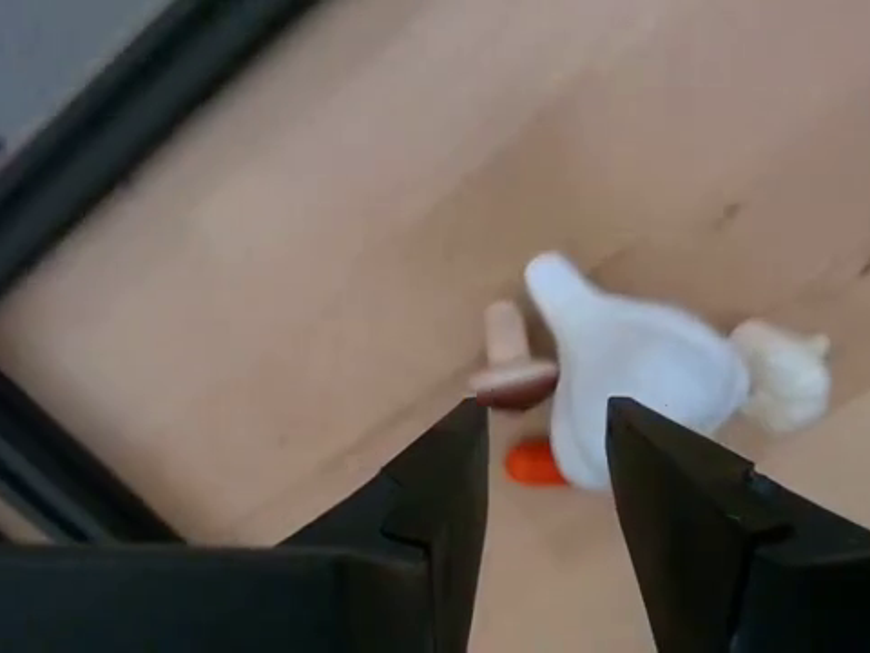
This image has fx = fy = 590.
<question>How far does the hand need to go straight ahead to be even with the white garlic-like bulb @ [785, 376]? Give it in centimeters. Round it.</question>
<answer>6 cm.</answer>
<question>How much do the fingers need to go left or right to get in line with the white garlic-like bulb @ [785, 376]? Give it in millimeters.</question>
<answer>Right: 75 mm.</answer>
